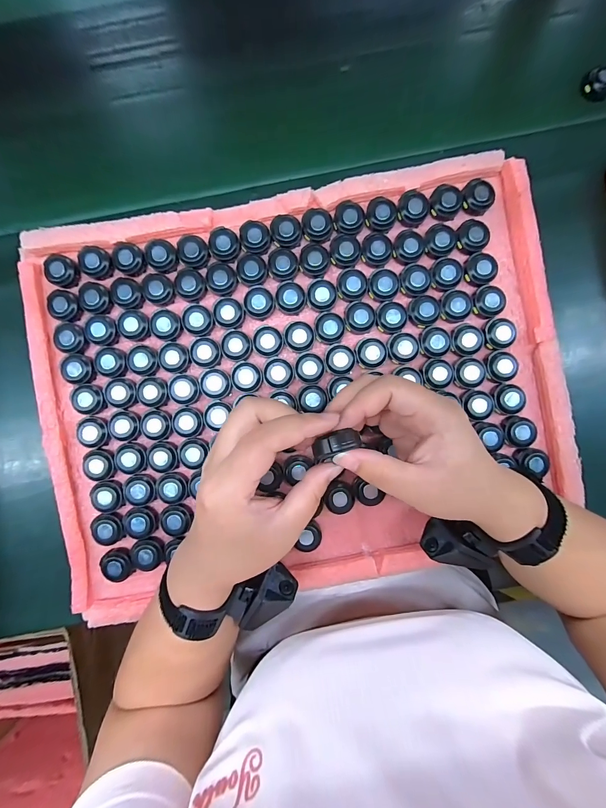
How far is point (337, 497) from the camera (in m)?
0.301
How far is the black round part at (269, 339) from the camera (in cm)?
31.0
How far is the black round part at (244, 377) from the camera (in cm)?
31.1
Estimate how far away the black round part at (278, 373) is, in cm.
31.1
